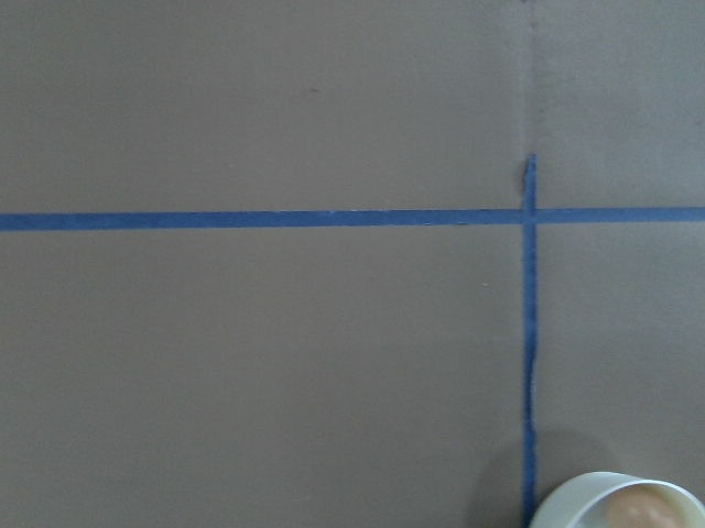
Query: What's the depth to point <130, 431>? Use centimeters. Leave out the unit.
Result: 29.7
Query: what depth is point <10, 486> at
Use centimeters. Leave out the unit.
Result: 28.5
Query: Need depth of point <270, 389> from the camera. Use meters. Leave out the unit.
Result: 0.312
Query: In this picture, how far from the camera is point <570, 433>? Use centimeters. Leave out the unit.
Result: 34.8
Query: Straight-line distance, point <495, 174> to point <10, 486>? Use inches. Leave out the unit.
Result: 13.6
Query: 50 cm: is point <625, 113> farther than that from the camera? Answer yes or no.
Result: no
